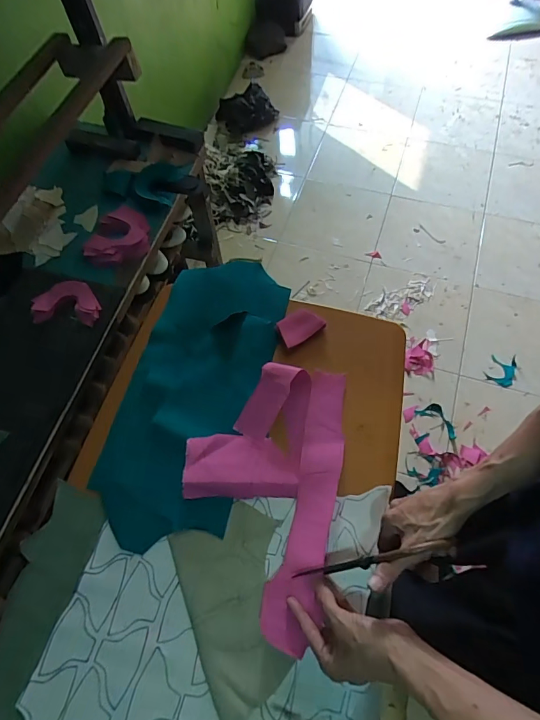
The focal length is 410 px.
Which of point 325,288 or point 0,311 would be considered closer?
point 0,311

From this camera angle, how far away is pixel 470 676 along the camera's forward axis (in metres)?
0.384

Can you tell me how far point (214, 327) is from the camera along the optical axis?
733mm

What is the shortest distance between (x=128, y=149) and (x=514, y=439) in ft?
3.928

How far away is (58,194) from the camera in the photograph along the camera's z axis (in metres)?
1.103

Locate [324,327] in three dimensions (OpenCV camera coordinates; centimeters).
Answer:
(9.4, -5.6, 71.7)

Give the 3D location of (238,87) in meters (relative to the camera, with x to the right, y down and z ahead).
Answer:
(-0.179, -1.543, 2.348)

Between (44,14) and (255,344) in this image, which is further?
(44,14)

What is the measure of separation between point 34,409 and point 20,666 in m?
0.424

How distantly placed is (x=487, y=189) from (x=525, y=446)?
1710mm

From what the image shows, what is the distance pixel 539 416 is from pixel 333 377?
323mm

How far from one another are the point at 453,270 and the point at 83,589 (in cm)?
157.8

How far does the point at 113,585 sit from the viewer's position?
22.46 inches

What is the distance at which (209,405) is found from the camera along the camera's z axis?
0.666 meters

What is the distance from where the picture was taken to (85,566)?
0.588 metres

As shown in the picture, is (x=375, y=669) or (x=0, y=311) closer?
(x=375, y=669)

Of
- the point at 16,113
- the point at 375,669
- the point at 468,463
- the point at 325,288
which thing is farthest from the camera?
the point at 325,288

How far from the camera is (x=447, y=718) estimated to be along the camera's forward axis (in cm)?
35.7

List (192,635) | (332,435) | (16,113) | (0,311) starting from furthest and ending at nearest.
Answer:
(16,113) → (0,311) → (332,435) → (192,635)

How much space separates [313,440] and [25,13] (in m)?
1.189

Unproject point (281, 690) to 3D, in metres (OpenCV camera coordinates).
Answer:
(0.014, 0.401, 0.502)

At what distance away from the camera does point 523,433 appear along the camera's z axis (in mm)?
419

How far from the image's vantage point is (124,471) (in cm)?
64.6
